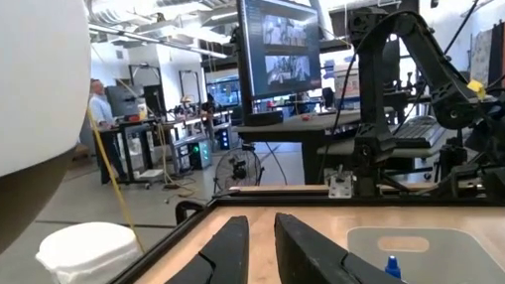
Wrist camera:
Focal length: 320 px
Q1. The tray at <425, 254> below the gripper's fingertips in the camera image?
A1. Yes.

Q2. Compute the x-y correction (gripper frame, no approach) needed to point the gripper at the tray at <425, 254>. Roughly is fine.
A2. Right: 9 in and down: 7 in.

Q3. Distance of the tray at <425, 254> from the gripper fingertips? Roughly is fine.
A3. 14 in.

